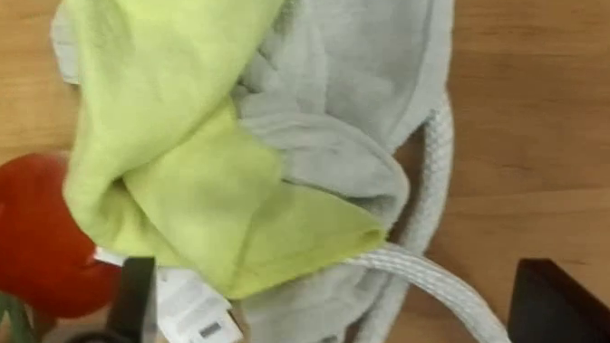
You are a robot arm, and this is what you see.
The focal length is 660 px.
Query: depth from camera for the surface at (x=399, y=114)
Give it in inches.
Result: around 12.8 in
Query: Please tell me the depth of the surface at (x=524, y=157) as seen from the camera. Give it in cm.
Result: around 34.0 cm
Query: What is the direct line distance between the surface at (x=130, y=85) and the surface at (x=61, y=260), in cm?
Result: around 8.4 cm
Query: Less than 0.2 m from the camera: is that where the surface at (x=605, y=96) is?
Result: no
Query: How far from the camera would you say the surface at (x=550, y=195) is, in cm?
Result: around 33.9 cm
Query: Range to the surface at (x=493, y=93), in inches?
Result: around 13.4 in
